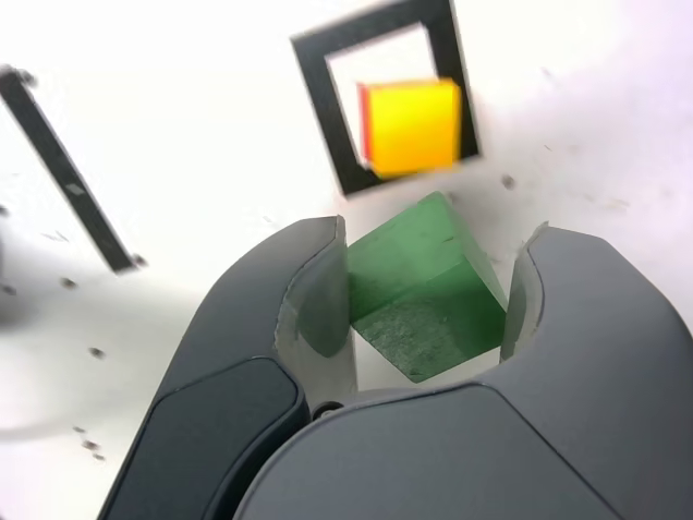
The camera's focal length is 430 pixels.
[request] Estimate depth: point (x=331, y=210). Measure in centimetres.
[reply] Estimated at 30.3cm.
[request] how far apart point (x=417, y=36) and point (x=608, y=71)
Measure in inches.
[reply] 4.7in
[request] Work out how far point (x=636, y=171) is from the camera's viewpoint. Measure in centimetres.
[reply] 28.7cm or so.
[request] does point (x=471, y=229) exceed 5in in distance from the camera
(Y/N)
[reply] Y
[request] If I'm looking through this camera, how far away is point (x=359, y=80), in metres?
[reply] The camera is 0.265m from point (x=359, y=80).
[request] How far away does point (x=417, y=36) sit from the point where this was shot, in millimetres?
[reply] 254mm from the camera.
